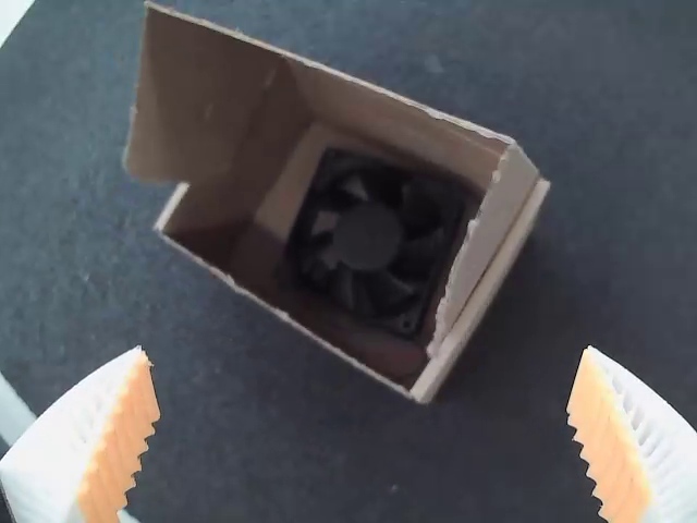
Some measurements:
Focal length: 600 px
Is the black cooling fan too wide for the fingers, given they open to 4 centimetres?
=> Yep.
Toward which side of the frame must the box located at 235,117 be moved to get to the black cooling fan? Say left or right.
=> Right.
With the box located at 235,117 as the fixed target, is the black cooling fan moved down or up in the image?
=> Up.
